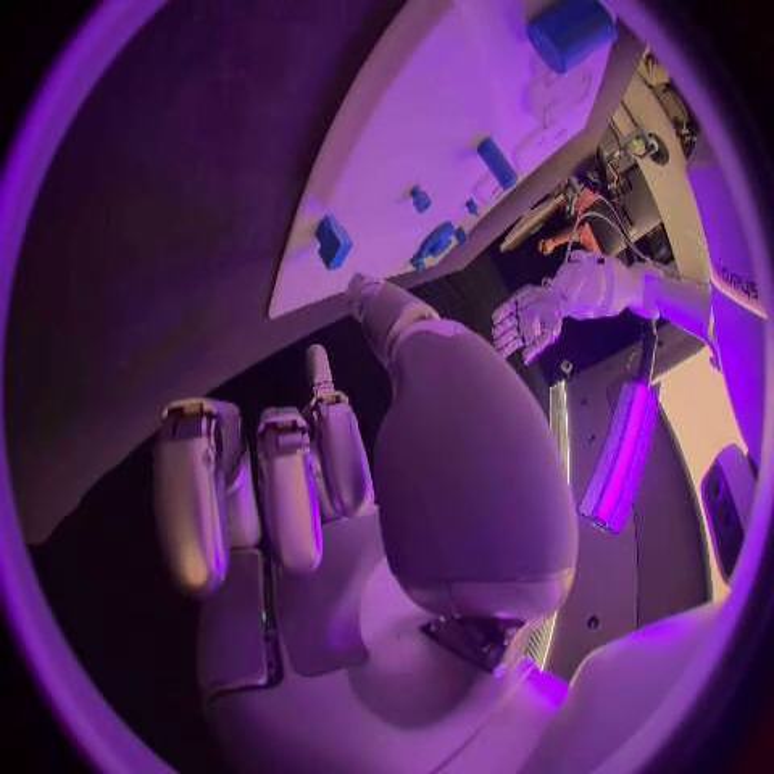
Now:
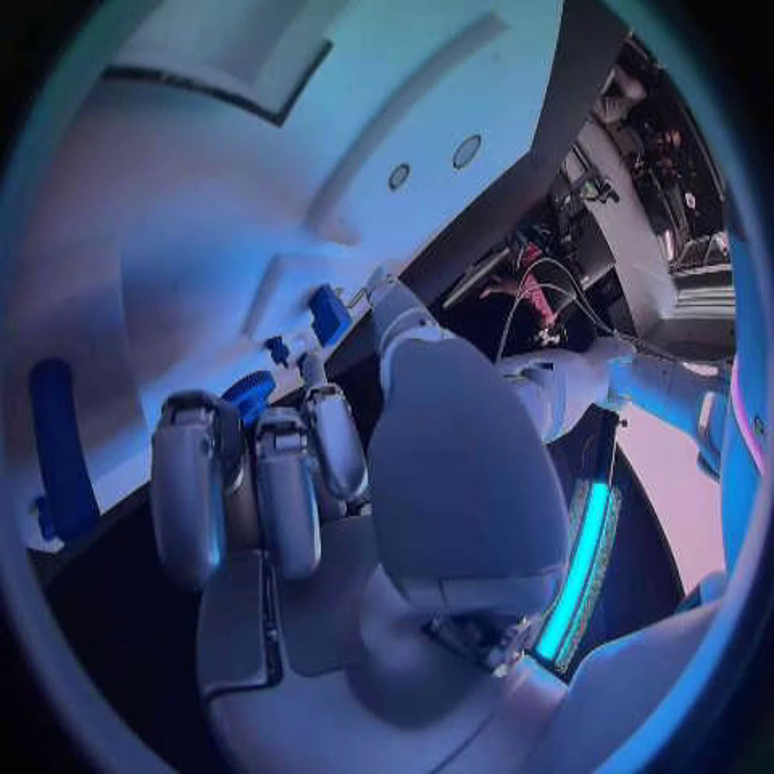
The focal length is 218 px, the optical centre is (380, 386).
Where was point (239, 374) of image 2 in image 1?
[448, 217]
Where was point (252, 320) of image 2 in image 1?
[482, 181]
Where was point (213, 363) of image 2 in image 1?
[459, 196]
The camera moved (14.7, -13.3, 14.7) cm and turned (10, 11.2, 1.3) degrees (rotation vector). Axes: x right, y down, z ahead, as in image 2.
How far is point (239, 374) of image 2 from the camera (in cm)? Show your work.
Same point in image 1: (448, 217)
Lens distortion: too large to triangulate
Depth ≈ 15.2 cm
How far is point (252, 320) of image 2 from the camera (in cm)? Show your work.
Same point in image 1: (482, 181)
Lens distortion: too large to triangulate
Depth ≈ 10.8 cm
